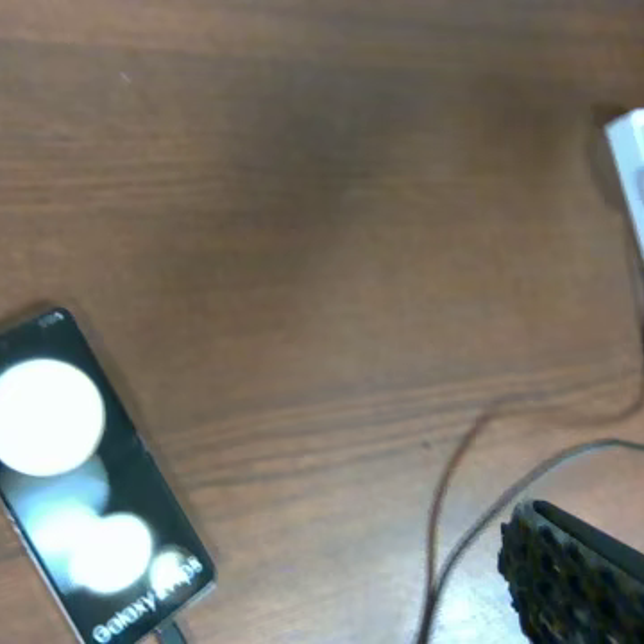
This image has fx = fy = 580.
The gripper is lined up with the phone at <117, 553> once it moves 6 centimeters left and 15 centimeters down.
